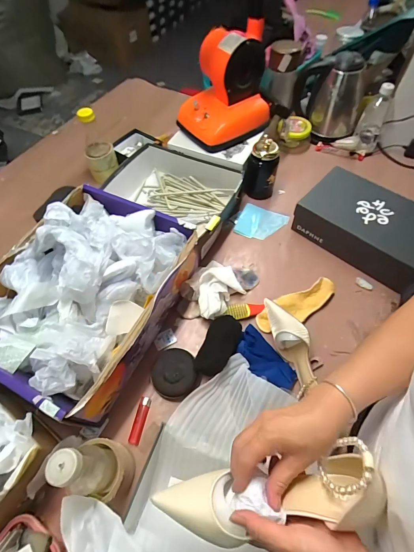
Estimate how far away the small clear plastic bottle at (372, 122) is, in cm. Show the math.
Edge pixels: (390, 82), (365, 154)
True size parallel to the image plane ≈ 21.7 cm
Size in the image = √((390 - 365)² + (154 - 82)²) = 76 px
Focal length ≈ 300 px
Distance = focal length × true size / size in the image = 300 × 21.7 / 76 = 85.7 cm
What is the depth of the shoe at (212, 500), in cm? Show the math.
Edge pixels: (164, 513), (374, 459)
True size parallel to the image plane ≈ 23.3 cm
Size in the image = √((374 - 164)² + (513 - 459)²) = 217 px
Distance = focal length × true size / size in the image = 300 × 23.3 / 217 = 32.2 cm
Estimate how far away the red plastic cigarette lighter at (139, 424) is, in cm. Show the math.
Edge pixels: (146, 396), (132, 445)
True size parallel to the image plane ≈ 9.5 cm
Size in the image = √((146 - 132)² + (445 - 396)²) = 51 px
Distance = focal length × true size / size in the image = 300 × 9.5 / 51 = 55.9 cm
